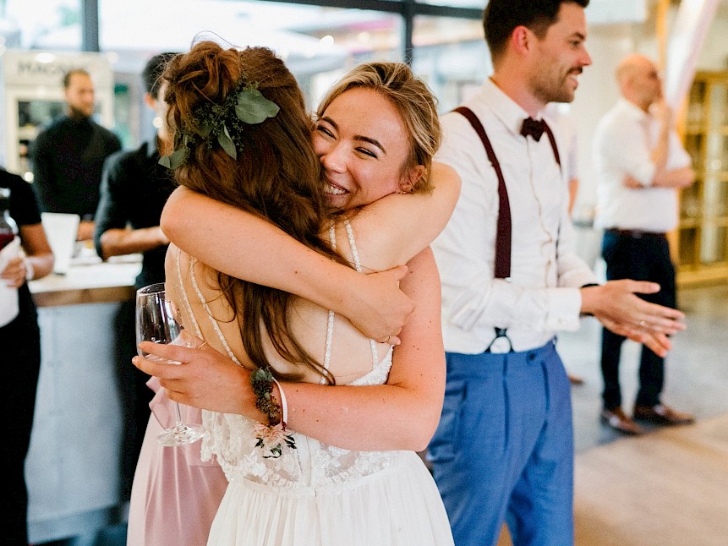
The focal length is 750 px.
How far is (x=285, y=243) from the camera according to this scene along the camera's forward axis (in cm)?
108

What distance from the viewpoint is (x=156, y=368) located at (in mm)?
1090

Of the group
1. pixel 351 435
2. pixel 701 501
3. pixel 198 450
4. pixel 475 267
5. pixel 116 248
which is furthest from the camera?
pixel 701 501

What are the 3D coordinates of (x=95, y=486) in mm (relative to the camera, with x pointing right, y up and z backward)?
(-1104, -877, -3099)

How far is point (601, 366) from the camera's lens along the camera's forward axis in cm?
437

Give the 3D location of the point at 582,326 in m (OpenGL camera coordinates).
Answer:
(1.96, -0.48, -6.76)

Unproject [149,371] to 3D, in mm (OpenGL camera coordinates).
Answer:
(-315, -145, -1106)

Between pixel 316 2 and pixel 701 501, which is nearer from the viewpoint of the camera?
pixel 701 501

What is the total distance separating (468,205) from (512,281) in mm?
274

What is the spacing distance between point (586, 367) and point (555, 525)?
12.0 ft

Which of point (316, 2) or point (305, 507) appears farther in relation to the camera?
point (316, 2)

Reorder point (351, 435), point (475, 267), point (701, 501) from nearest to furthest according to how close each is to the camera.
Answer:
point (351, 435)
point (475, 267)
point (701, 501)

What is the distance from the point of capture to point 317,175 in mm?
1125

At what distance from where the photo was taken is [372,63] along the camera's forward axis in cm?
127

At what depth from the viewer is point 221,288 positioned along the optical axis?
3.77ft

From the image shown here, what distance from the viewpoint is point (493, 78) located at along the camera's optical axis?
7.14 feet

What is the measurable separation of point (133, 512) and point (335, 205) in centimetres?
81

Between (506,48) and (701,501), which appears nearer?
(506,48)

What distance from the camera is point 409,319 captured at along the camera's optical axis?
4.16 ft

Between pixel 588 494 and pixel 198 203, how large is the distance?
2967 millimetres

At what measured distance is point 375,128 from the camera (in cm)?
121

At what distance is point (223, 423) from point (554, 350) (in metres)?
1.16

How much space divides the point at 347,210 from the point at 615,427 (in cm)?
356
